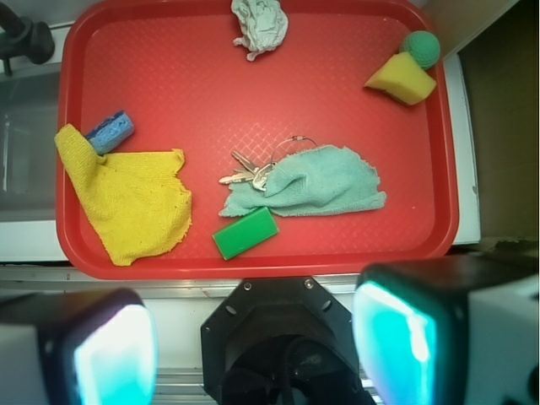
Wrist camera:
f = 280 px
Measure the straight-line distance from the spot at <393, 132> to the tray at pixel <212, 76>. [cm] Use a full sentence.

Taking depth into account, the spot at <393, 132> and the tray at pixel <212, 76> are 20 cm apart.

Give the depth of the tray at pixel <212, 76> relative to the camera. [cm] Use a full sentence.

The distance between the lens and the tray at pixel <212, 76> is 30 cm.

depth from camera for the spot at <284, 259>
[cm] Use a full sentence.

The spot at <284, 259> lies at roughly 28 cm from the camera.

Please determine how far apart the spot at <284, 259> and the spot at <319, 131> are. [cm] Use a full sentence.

Going straight from the spot at <284, 259> to the spot at <319, 131> covers 14 cm.

